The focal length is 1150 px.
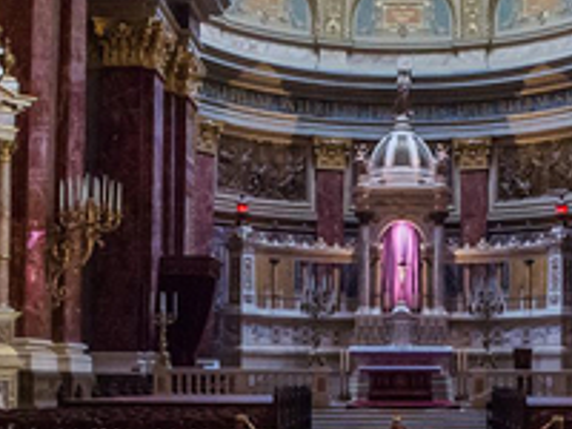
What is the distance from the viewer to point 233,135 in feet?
124

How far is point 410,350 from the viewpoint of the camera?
2928cm

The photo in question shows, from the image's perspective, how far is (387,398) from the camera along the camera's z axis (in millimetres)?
25820

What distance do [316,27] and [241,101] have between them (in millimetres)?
4395

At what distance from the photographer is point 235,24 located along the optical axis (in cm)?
3832

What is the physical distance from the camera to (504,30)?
3960 cm

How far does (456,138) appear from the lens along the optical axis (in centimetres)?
3838

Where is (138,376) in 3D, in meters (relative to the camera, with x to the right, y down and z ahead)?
(-3.03, 3.40, 24.33)

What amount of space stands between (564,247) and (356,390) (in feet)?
31.6

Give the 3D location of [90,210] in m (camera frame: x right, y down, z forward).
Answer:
(-3.34, -0.04, 20.52)

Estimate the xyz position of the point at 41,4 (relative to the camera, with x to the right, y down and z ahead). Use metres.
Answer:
(-3.89, -3.35, 19.58)

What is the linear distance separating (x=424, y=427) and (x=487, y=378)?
130 inches

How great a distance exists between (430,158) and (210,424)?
22722mm

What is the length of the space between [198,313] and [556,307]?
12792mm

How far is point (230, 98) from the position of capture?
123 ft

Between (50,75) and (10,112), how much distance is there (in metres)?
1.57

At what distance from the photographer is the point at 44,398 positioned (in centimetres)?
1872

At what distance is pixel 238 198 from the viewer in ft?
122
